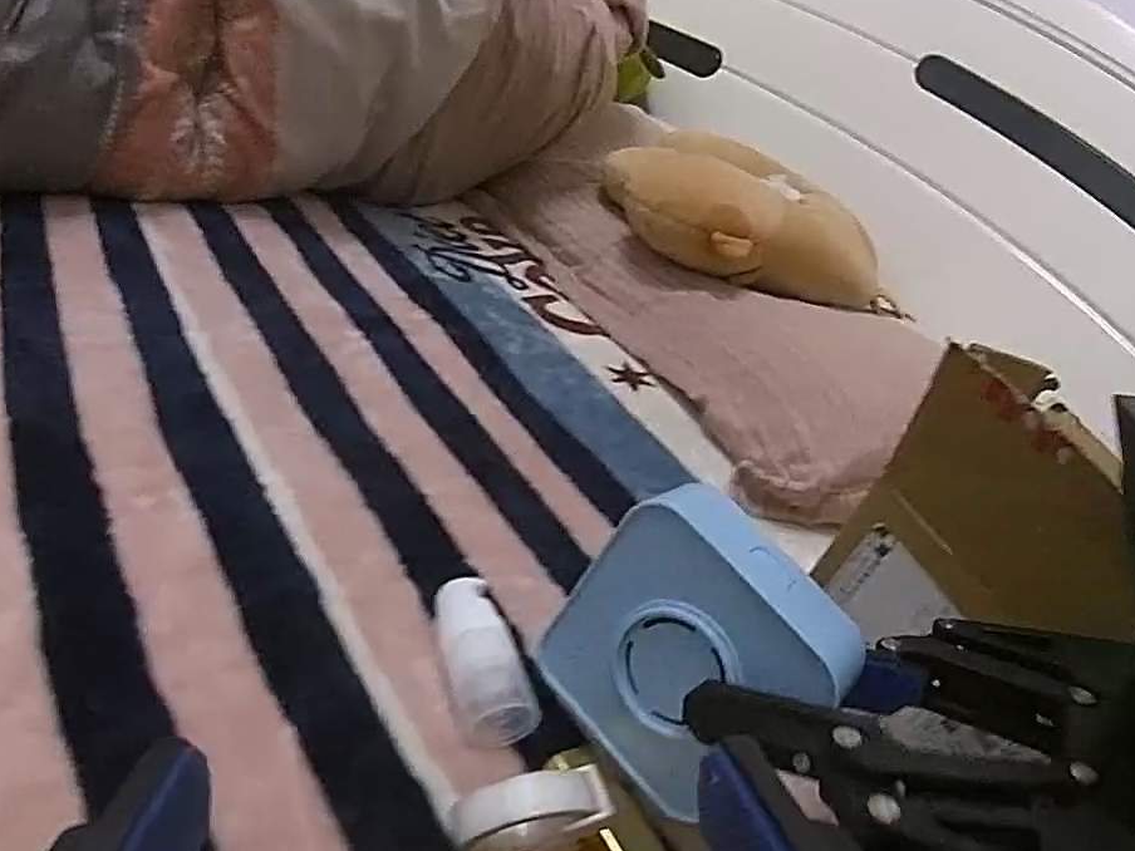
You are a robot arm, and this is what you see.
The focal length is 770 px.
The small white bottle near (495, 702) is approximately 2.6 cm in width.
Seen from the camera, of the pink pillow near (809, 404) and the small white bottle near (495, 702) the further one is the pink pillow.
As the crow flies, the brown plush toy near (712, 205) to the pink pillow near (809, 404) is 17.9 cm.
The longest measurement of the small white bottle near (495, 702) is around 6.1 cm.
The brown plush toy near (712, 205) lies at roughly 51.9 cm from the camera.
